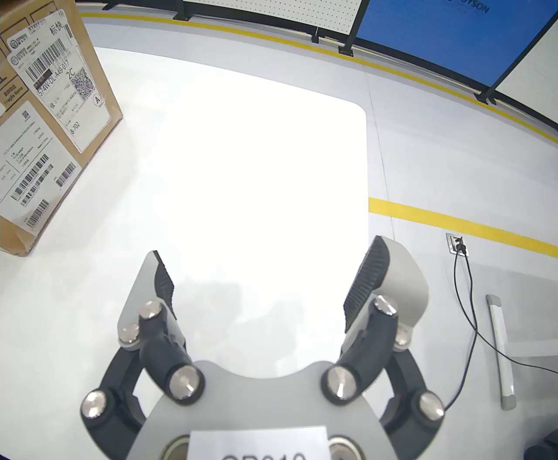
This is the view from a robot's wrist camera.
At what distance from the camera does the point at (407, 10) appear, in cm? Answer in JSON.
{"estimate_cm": 151.4}

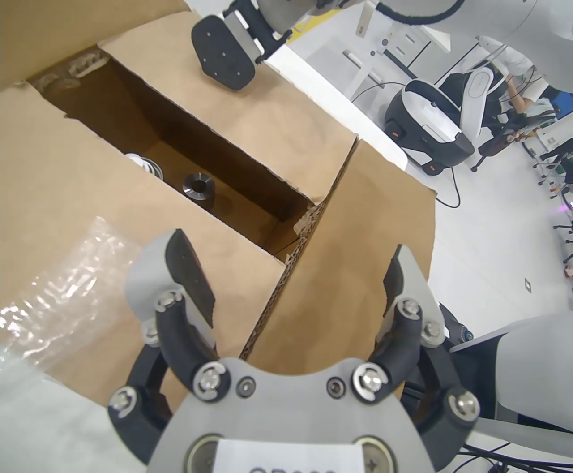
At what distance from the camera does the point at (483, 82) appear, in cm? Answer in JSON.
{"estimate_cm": 120.8}

